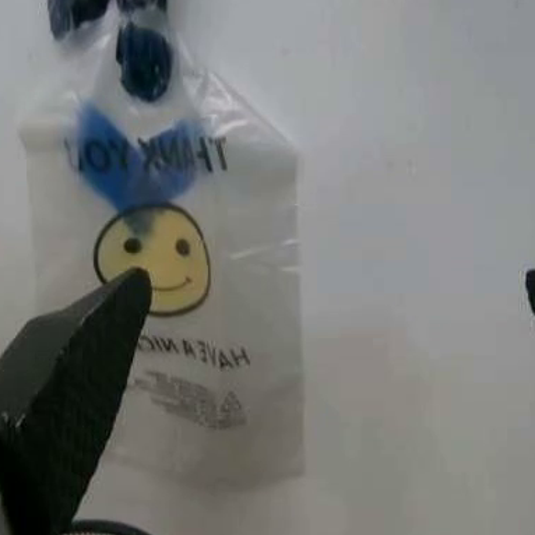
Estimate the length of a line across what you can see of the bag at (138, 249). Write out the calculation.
Actual span ~ 27.3 cm
Edges: (35, 252), (298, 246)
Span in pixels = sqrt((298 - 35)**2 + (252 - 246)**2) = 263 px
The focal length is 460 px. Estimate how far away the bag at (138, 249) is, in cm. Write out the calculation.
Depth = focal length * actual span / span in pixels = 460 * 27.3 / 263 = 47.7 cm
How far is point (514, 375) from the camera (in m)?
0.430
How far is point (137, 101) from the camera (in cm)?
42.3
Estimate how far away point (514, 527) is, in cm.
46.1
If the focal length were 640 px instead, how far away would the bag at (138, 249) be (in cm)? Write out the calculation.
Depth = focal length * actual span / span in pixels = 640 * 27.3 / 263 = 66.4 cm
